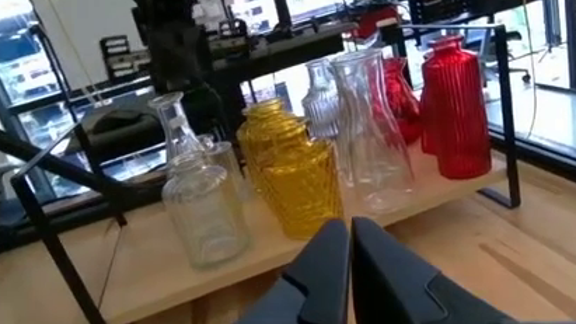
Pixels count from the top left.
Q: Depth-wise, how much farther is pixel (94, 180) than pixel (344, 93)? Give it in centimetres.
A: 30.7cm
Q: How far is pixel (86, 44) away from pixel (344, 93)? Give it in centimetres.
A: 274.4cm
Q: Between pixel (115, 6) and pixel (166, 114), which is at greater depth?
A: Pixel (115, 6)
Q: Find the distance between pixel (565, 154) and the camera. Give it in centimetres.
A: 48.5cm
Q: Distance of pixel (86, 44) from the lens? Give it in centimetres.
A: 275.7cm
Q: I'd like the distance from the camera to pixel (17, 45). Give it in centimetres.
A: 291.1cm
Q: How far is pixel (17, 45) to pixel (94, 180)? Give it in centimetres.
A: 272.1cm
